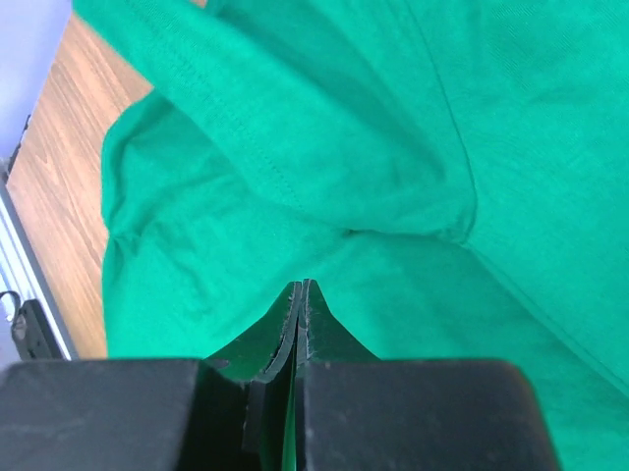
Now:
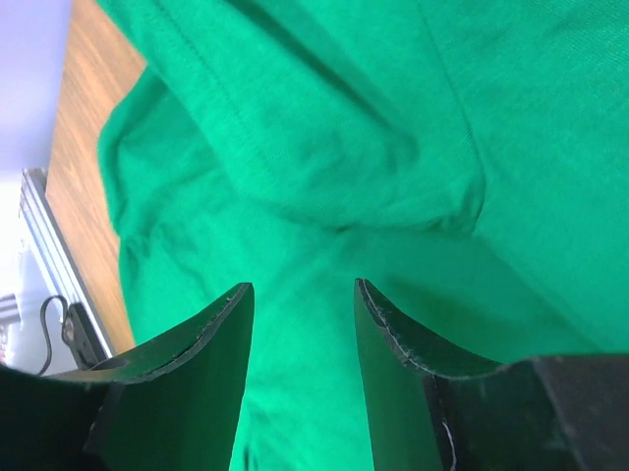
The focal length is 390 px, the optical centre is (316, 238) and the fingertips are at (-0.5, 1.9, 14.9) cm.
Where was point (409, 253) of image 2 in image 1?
[407, 258]
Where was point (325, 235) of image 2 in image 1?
[332, 238]
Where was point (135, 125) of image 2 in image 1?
[146, 126]
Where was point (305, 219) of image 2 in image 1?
[316, 223]
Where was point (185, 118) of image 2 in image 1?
[200, 127]
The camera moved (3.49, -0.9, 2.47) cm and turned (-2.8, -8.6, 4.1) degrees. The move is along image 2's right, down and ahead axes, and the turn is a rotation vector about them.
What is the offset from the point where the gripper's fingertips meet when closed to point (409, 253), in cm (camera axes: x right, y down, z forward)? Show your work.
Same point in image 1: (407, 258)
Lens distortion: small
Corrected for the turn = (407, 258) rotated by (2.8, 8.6, -4.1) degrees = (472, 230)
Parallax in x = 472 - 409 = 63 px
Pixels from centre = 472 - 316 = 156 px
Depth = (focal length * move right - pixels from centre * move ahead) / parallax = (390 * 3.49 - 156 * 2.47) / 63 = (1361.1 - 385.32) / 63 = 975.78 / 63 = 15.5 cm
Right of the camera = (x - centre x) * depth / focal length = (409 - 316) * 15.5 / 390 = 3.7 cm
Down from the camera = (y - centre y) * depth / focal length = (253 - 238) * 15.5 / 390 = 0.6 cm
From the fingertips = (right, down, depth) - fingertips = (3.7, 0.6, 15.5) - (-0.5, 1.9, 14.9) = (4.2, -1.3, 0.6) cm
Would closing now pinch that exact spot? maybe
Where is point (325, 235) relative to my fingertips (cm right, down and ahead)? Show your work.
Same point in image 1: (332, 238)
Lens distortion: small
Corrected for the turn = (332, 238) rotated by (2.8, 8.6, -4.1) degrees = (391, 215)
Parallax in x = 391 - 325 = 66 px
Pixels from centre = 391 - 316 = 75 px
Depth = (focal length * move right - pixels from centre * move ahead) / parallax = (390 * 3.49 - 75 * 2.47) / 66 = (1361.1 - 185.25) / 66 = 1175.85 / 66 = 17.8 cm
Right of the camera = (x - centre x) * depth / focal length = (325 - 316) * 17.8 / 390 = 0.4 cm
Down from the camera = (y - centre y) * depth / focal length = (235 - 238) * 17.8 / 390 = -0.1 cm
From the fingertips = (right, down, depth) - fingertips = (0.4, -0.1, 17.8) - (-0.5, 1.9, 14.9) = (0.9, -2.0, 2.9) cm
Would closing now pinch that exact spot? no
